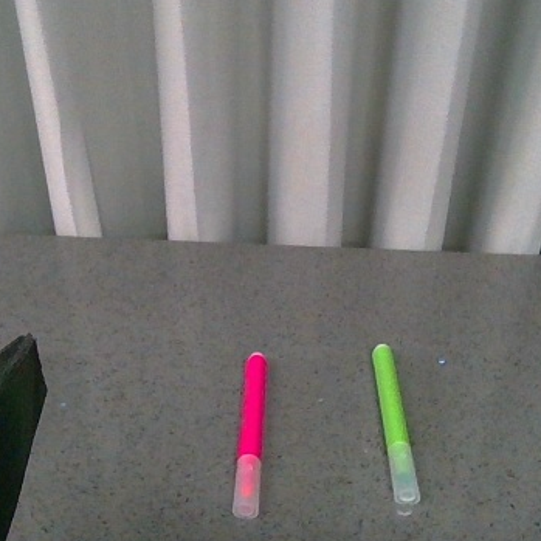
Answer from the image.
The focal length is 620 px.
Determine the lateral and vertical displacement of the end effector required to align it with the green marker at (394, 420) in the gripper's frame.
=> 10.1 centimetres to the right, then 26.1 centimetres down
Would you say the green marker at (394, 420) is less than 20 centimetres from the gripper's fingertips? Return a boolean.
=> False
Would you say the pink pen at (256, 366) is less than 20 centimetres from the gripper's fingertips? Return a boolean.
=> False
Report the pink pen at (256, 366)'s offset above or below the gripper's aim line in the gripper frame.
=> 26.4 centimetres down
